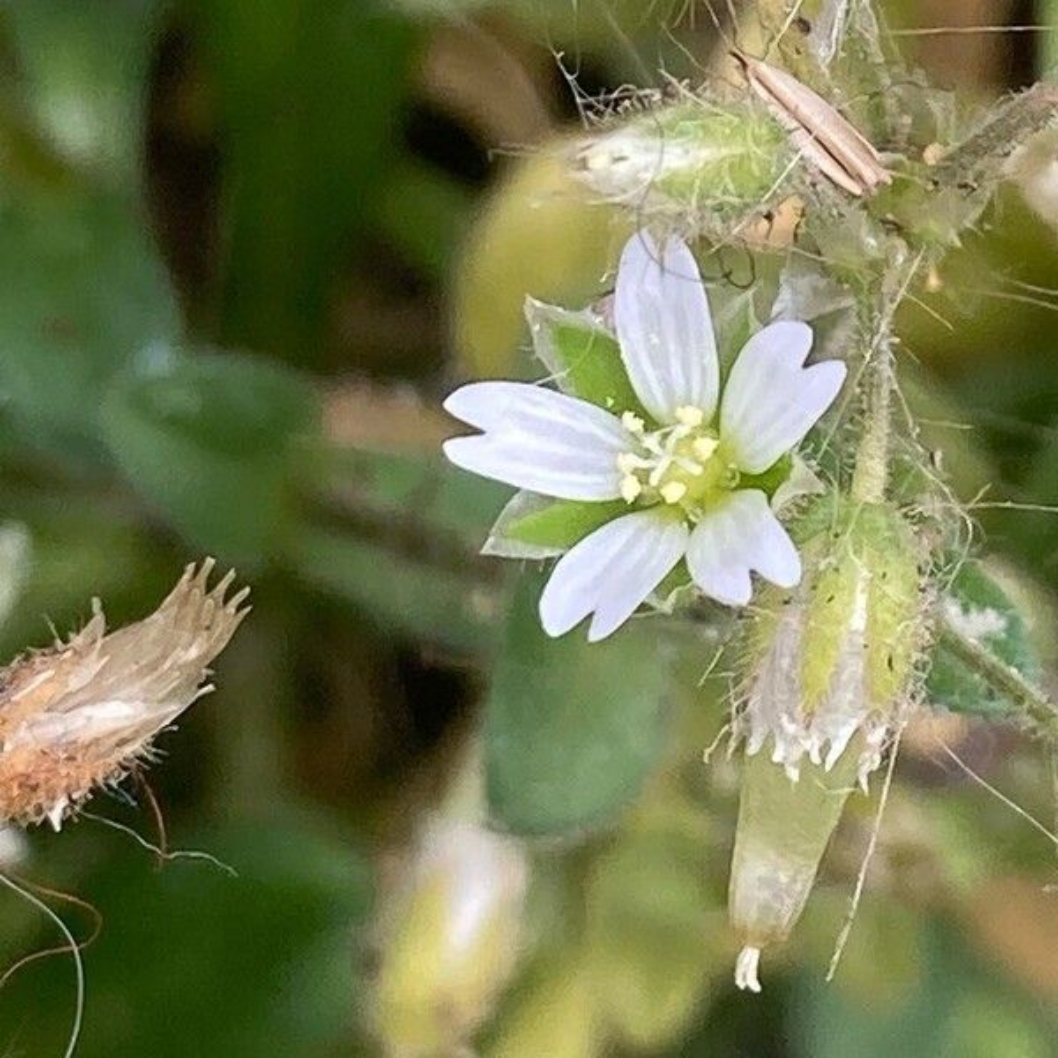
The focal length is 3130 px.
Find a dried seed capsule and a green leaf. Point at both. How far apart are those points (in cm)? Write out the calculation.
Dried seed capsule: pixel (819, 706), depth ≈ 6.4 cm
Green leaf: pixel (570, 722), depth ≈ 7.8 cm
Offset in the image plane ≈ 0.5 cm
Depth offset = 7.8 − 6.4 = 1.4 cm
Total distance = √(offset in the image plane² + depth offset²) = √(0.5² + 1.4²) = 1.5 cm
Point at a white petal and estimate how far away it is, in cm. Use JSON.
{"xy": [665, 328], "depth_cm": 6.8}
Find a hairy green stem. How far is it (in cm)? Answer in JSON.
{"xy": [875, 431], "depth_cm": 6.5}
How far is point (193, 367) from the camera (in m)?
0.09
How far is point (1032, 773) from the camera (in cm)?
8.5
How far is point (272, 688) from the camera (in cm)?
10.0
